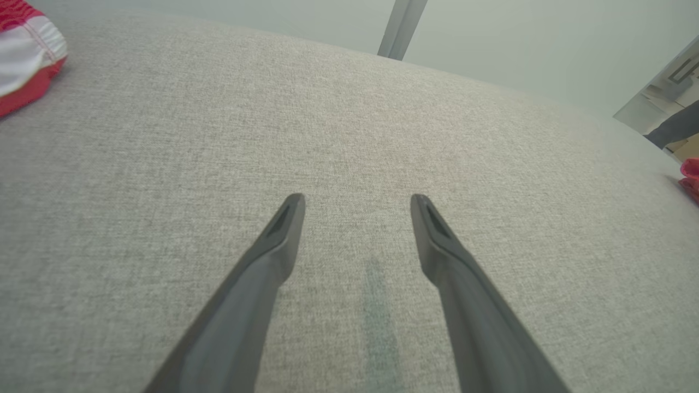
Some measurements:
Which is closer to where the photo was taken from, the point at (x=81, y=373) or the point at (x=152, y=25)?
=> the point at (x=81, y=373)
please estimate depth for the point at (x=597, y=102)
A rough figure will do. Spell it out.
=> eight hundred ninety-eight millimetres
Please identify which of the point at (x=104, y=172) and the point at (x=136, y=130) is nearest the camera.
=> the point at (x=104, y=172)
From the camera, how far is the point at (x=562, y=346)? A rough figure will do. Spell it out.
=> one hundred twenty-nine millimetres
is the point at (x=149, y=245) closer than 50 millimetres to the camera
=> no
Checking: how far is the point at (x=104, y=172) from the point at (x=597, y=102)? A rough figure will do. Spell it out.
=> one thousand two hundred eighty-five millimetres
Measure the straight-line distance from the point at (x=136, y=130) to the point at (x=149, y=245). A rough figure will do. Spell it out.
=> seventy-three millimetres
